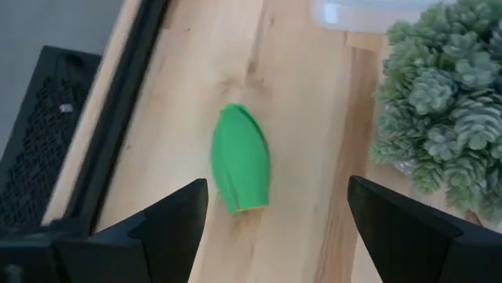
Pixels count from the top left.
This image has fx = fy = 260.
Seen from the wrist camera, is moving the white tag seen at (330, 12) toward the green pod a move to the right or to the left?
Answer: left
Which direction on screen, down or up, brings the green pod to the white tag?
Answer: up
